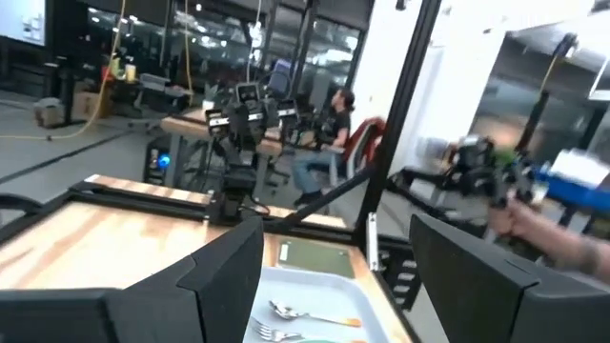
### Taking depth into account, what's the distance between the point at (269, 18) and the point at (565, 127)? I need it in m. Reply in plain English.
The Euclidean distance from the point at (269, 18) to the point at (565, 127) measures 4.31 m.

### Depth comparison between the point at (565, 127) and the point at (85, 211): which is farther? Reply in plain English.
As for the point at (565, 127) and the point at (85, 211), the farther away is the point at (565, 127).

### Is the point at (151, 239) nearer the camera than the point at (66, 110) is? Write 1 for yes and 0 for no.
1

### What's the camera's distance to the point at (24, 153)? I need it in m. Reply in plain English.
The estimated depth of the point at (24, 153) from the camera is 3.03 m.

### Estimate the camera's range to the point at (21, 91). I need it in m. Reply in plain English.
Measured from the camera, the point at (21, 91) is 4.39 m away.

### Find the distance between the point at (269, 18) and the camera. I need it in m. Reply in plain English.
The depth of the point at (269, 18) is 4.42 m.

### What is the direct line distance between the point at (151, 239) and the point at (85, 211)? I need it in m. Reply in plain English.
From the point at (151, 239) to the point at (85, 211) it is 0.19 m.

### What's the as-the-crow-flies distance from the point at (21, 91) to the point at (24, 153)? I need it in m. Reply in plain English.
The point at (24, 153) lies at a distance from the point at (21, 91) of about 2.12 m.

